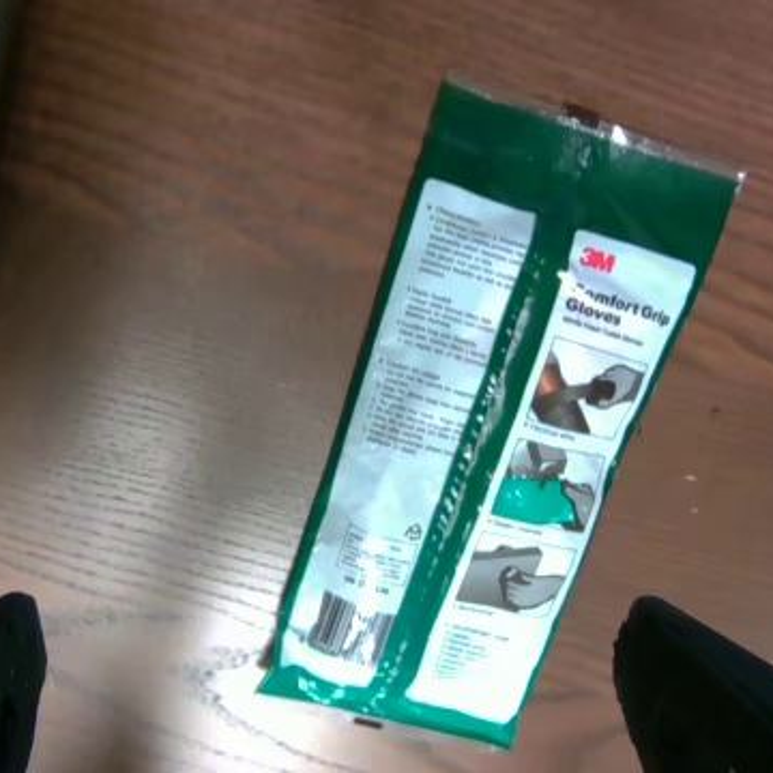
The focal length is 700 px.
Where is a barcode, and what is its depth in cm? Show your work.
Position in the image: (346, 634)
Endpoints: (318, 619), (384, 644)
Size in pixels = sqrt((384 - 318)**2 + (644 - 619)**2) = 71 px
Real size ~ 3.5 cm
Depth = focal length * real size / size in pixels = 700 * 3.5 / 71 = 34.5 cm
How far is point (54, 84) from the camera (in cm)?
28.9
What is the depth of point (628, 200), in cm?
30.6
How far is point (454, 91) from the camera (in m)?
0.296
